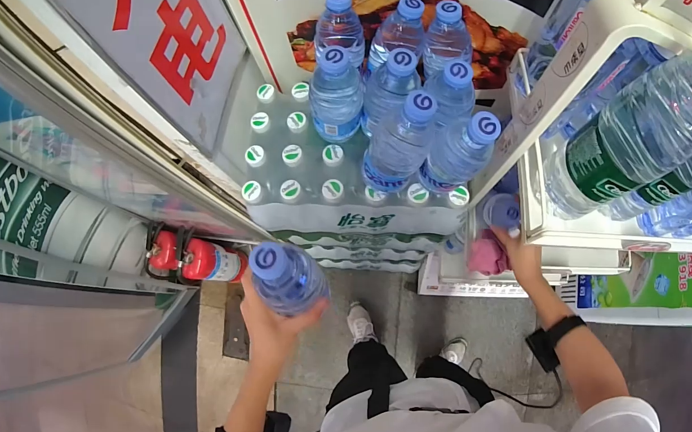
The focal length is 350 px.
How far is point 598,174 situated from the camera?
0.885ft

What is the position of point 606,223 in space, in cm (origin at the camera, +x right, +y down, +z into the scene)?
(36.3, 0.7, 38.7)

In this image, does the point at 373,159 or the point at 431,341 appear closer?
the point at 373,159

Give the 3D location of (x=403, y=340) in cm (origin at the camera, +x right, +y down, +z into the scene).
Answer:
(23.3, 52.3, 137.4)

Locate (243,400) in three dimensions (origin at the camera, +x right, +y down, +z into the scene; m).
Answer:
(-0.125, 0.214, 0.353)

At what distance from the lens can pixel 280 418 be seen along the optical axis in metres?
0.400

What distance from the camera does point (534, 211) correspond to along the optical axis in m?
0.401

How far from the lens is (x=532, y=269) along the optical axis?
482mm

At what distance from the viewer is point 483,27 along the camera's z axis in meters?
0.407

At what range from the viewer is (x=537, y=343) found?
42.9cm

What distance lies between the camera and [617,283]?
2.765ft

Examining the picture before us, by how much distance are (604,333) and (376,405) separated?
1.557m

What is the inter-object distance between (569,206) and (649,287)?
2.078ft

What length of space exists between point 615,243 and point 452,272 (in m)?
0.609

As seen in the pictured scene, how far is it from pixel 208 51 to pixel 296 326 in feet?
1.188

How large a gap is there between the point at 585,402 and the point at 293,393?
127.4 centimetres

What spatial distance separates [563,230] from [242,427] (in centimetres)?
47.2

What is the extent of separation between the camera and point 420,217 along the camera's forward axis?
551 millimetres

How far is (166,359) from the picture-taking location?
4.675ft
